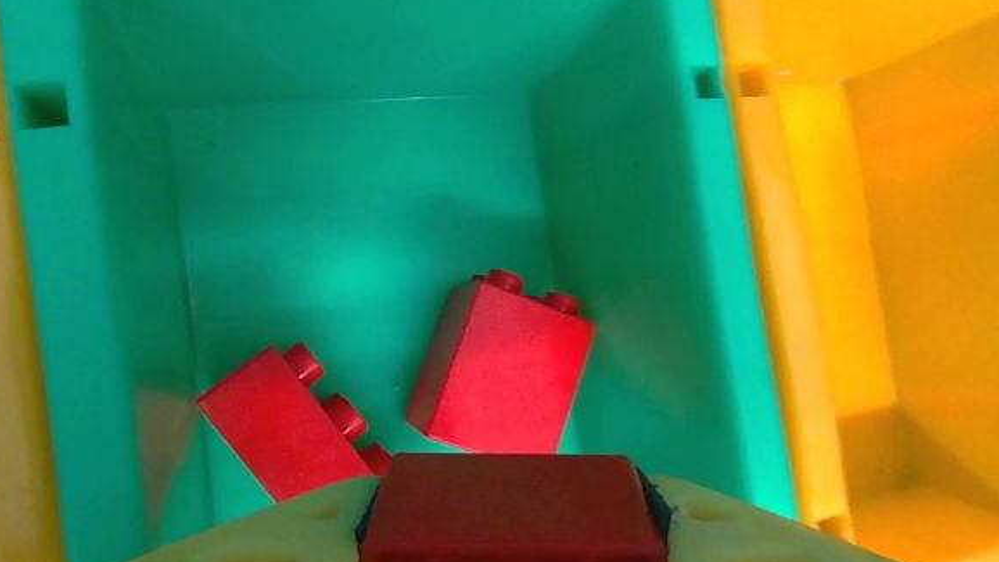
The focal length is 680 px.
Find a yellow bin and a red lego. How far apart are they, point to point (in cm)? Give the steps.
Yellow bin: at (892, 52), depth: about 20.6 cm
Red lego: at (292, 436), depth: about 14.4 cm
Difference across the image: about 19.4 cm
Depth difference = 20.6 - 14.4 = 6.2 cm
Distance = sqrt(difference across the image^2 + depth difference^2) = sqrt(19.4^2 + 6.2^2) = 20.4 cm
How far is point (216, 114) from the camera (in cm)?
17.3
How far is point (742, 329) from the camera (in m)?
0.127
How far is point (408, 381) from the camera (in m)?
0.181
